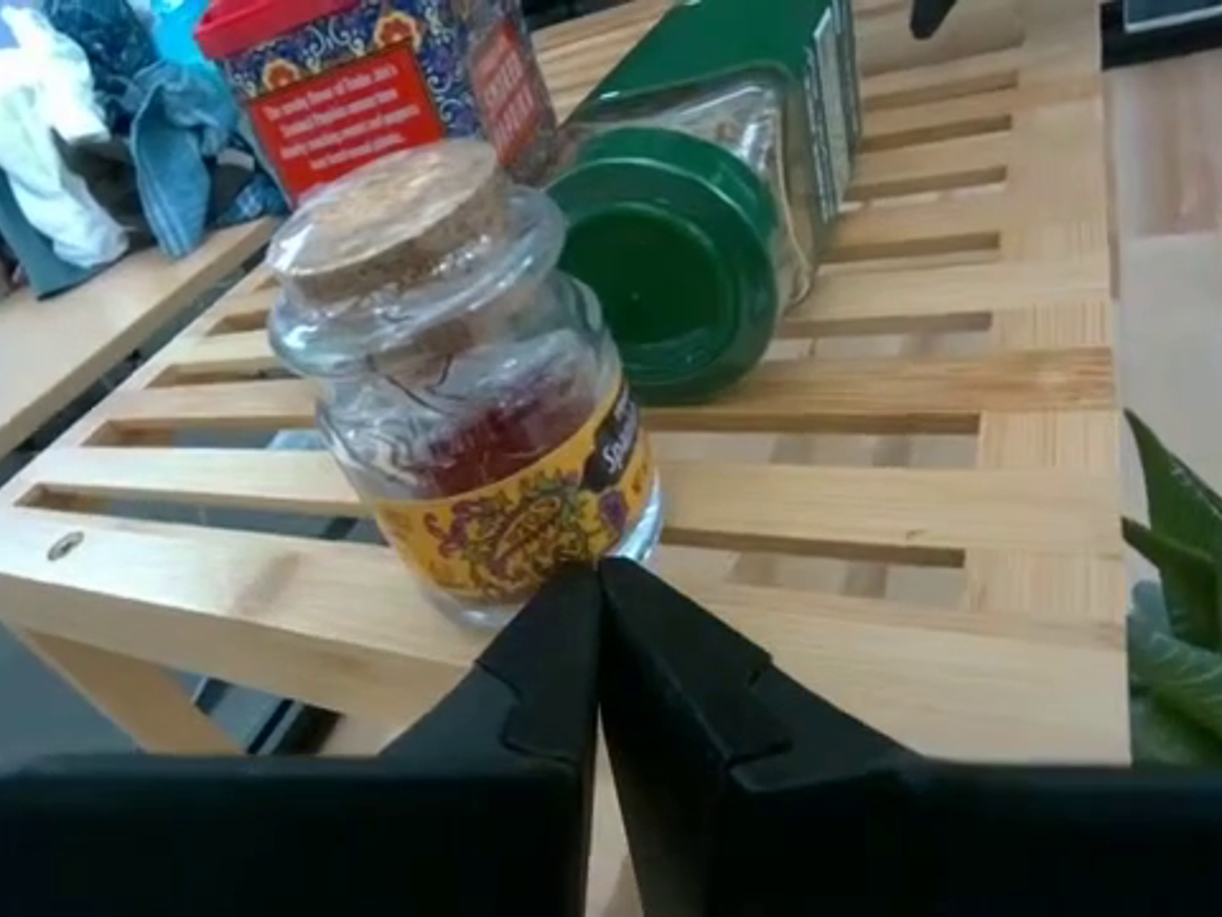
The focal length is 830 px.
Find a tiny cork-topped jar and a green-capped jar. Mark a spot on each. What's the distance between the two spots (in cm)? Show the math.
Tiny cork-topped jar: pixel (444, 334), depth ≈ 9.6 cm
Green-capped jar: pixel (711, 136), depth ≈ 14.6 cm
Offset in the image plane ≈ 6.2 cm
Depth offset = 14.6 - 9.6 = 5.0 cm
Straight-line distance = sqrt(offset in the image plane^2 + depth offset^2) = sqrt(6.2^2 + 5.0^2) = 8.0 cm
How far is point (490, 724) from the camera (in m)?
0.064
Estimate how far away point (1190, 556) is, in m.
0.159
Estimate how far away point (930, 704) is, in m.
0.093
